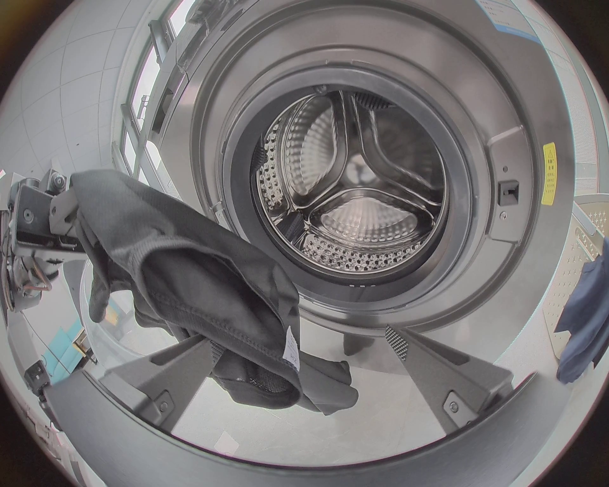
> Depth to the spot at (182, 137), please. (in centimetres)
20.6 cm.
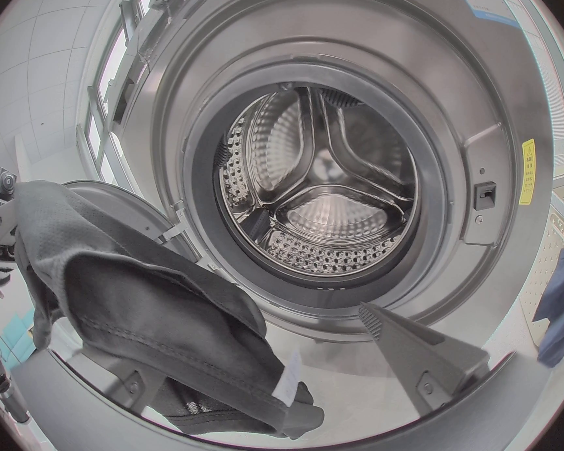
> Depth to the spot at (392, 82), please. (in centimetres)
8.3 cm.
